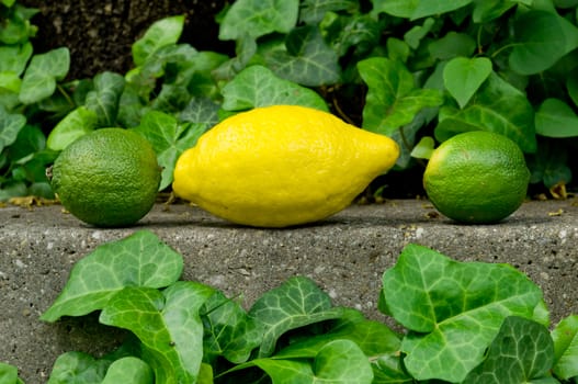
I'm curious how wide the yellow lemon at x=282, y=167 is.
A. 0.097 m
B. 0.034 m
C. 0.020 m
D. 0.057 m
D.
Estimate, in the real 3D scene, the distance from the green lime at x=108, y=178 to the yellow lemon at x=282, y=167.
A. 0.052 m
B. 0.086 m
B.
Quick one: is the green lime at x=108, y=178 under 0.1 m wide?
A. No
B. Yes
B.
